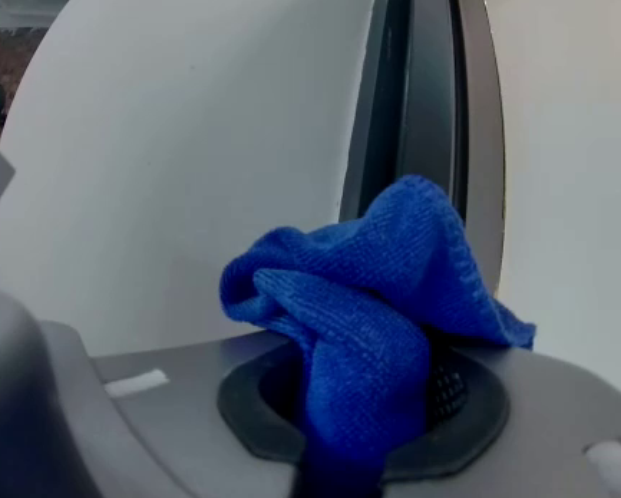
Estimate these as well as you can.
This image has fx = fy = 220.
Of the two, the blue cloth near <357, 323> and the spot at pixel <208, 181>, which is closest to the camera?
The blue cloth near <357, 323>.
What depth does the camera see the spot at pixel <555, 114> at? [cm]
Approx. 6.6 cm.
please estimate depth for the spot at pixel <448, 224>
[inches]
Approx. 2.3 in.
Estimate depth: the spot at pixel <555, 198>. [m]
Approx. 0.077 m.
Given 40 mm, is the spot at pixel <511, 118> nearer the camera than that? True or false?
False.
